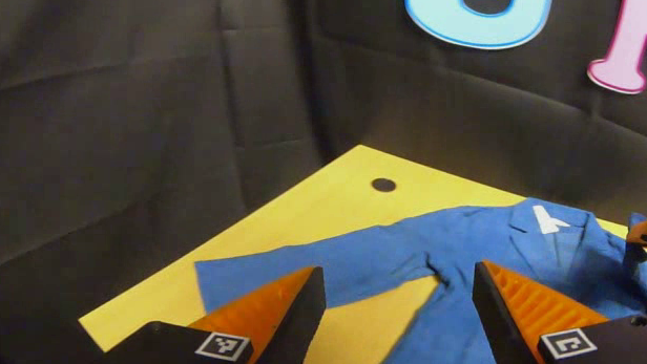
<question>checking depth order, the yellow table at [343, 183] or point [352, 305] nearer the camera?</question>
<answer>Point [352, 305]</answer>
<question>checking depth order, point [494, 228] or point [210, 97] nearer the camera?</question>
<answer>Point [494, 228]</answer>
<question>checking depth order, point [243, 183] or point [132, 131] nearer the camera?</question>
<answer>Point [132, 131]</answer>
